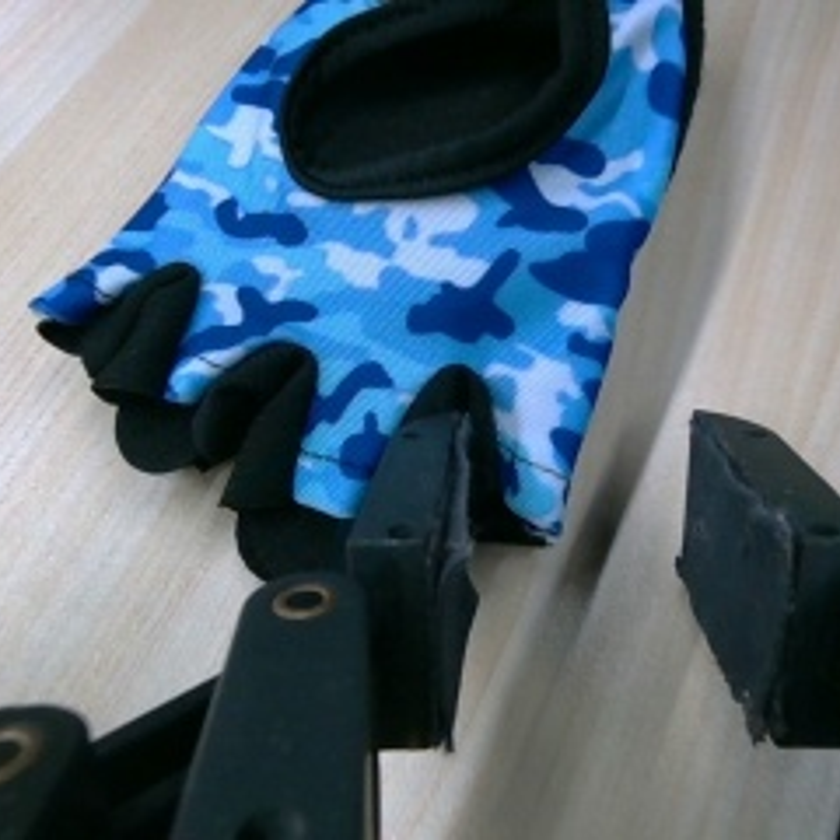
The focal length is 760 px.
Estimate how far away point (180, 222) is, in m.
0.13
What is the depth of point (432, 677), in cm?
7.2
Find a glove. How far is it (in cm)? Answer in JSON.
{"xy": [362, 274], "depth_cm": 12.1}
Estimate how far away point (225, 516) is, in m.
0.12
